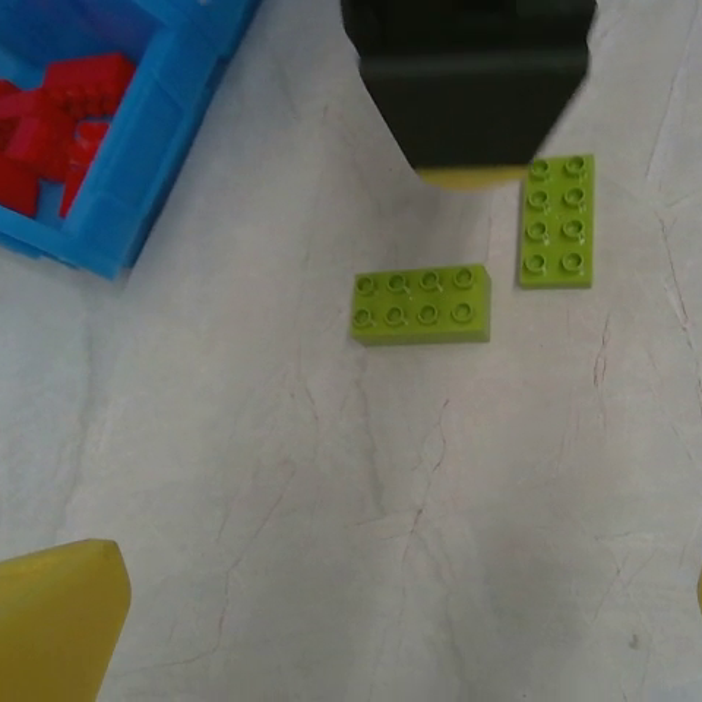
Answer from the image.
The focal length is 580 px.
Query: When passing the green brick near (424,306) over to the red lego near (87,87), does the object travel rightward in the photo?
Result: no
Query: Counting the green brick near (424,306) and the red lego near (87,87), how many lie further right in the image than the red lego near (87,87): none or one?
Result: one
